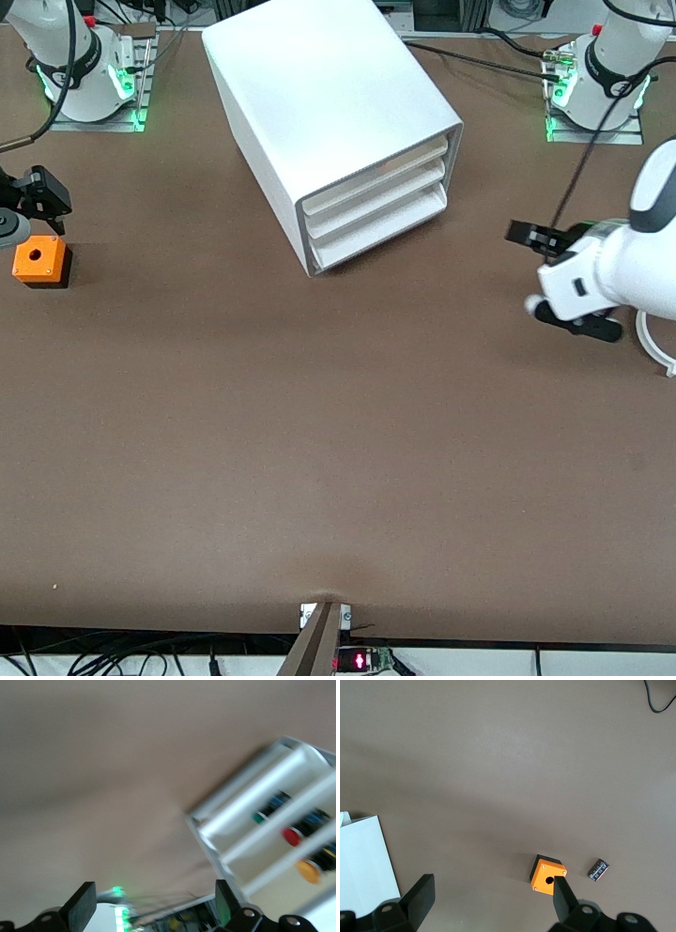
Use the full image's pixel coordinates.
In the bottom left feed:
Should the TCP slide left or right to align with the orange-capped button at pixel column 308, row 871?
right
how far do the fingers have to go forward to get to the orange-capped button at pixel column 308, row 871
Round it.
13 centimeters
